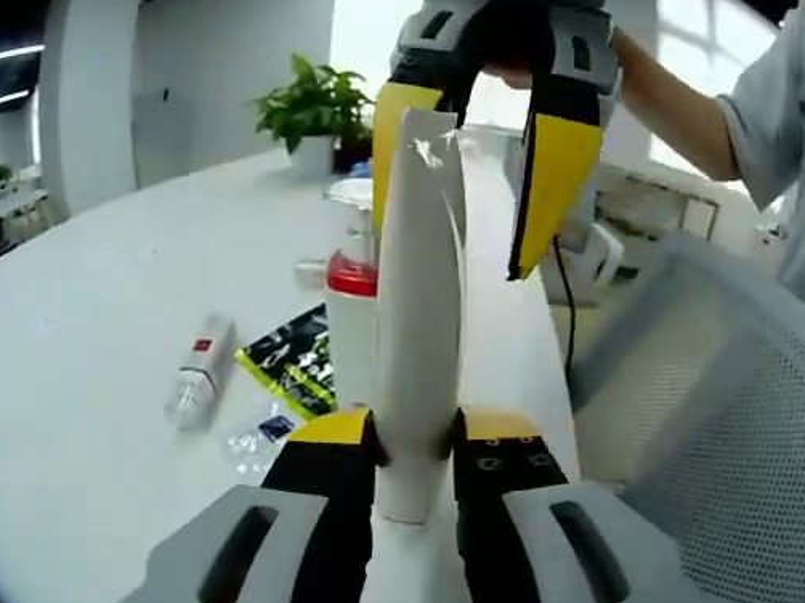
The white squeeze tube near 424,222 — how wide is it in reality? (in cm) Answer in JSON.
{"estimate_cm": 2.0}

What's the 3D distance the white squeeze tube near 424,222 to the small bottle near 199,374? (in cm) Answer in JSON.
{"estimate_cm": 23.1}

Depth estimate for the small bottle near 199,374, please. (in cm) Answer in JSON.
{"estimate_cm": 21.5}

